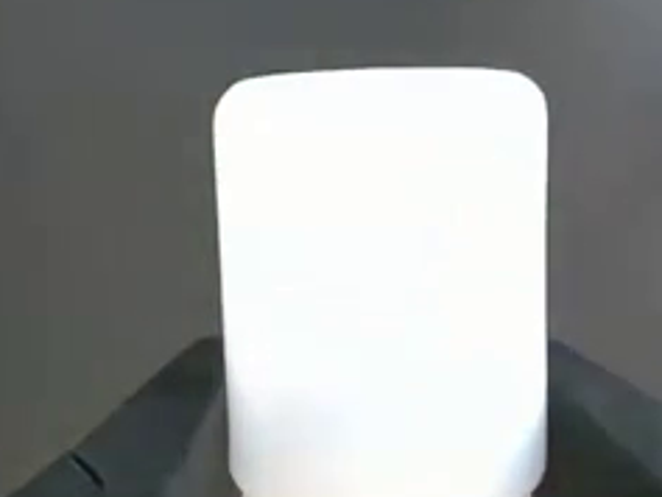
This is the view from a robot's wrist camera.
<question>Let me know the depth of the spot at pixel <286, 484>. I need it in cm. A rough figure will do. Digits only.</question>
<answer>9</answer>
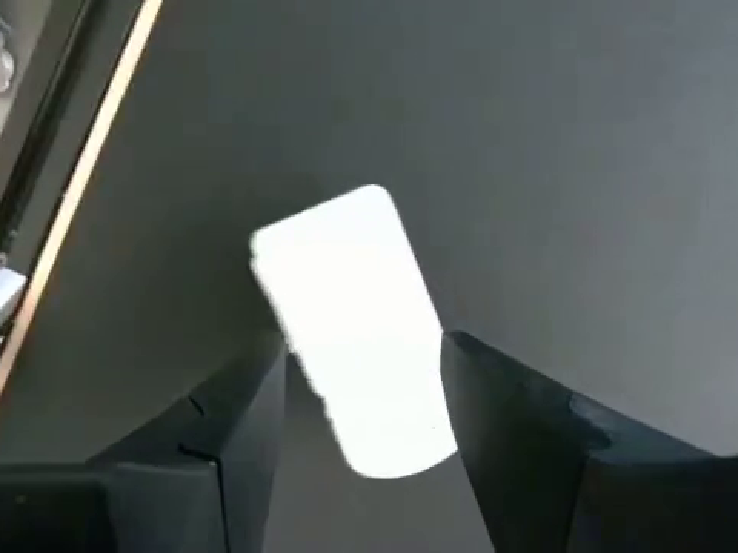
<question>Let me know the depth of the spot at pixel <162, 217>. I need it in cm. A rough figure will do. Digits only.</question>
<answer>12</answer>
